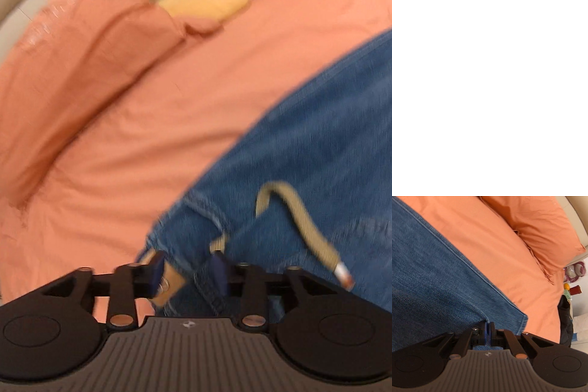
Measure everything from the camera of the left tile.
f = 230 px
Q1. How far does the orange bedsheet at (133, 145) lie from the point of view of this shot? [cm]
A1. About 35 centimeters

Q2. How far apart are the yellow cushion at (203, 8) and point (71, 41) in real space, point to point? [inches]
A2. About 13 inches

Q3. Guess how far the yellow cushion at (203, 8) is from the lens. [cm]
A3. About 41 centimeters

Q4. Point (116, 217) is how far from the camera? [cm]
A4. About 30 centimeters

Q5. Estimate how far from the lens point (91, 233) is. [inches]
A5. About 12 inches

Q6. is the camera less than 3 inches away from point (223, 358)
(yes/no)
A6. Yes

